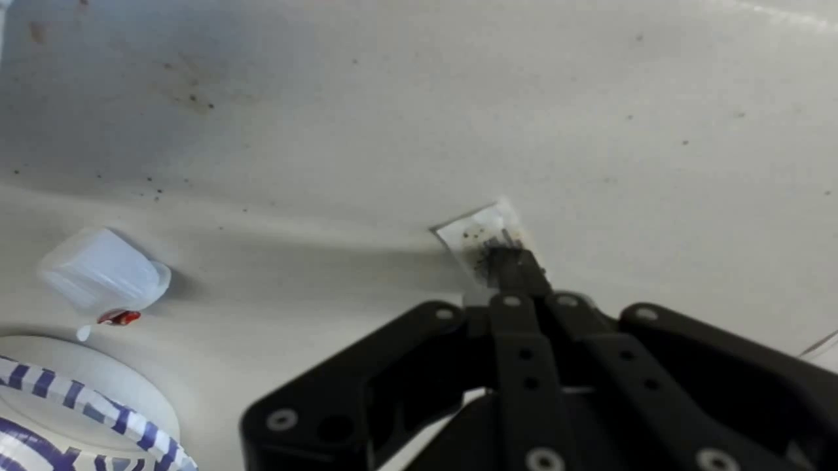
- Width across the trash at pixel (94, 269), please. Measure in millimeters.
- 36 millimeters
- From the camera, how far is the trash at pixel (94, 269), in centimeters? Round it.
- 17 centimeters
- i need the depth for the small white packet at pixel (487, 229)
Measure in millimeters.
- 165 millimeters
